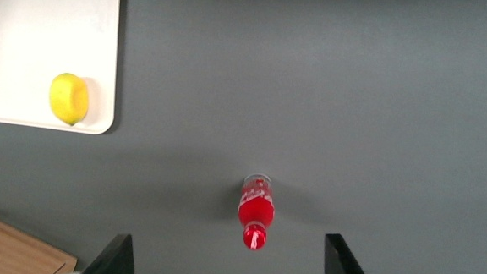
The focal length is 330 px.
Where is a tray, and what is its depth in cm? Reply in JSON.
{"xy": [21, 18], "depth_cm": 54.8}
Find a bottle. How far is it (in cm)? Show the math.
Location: (256, 211)
Opposite edges: (238, 212), (274, 212)
Size in the image = 274 - 238 = 36 px
Real size ≈ 5.0 cm
Depth = focal length * real size / size in the image = 330 * 5.0 / 36 = 45.8 cm
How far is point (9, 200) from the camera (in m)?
0.601
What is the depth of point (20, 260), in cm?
56.5
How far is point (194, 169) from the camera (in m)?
0.571
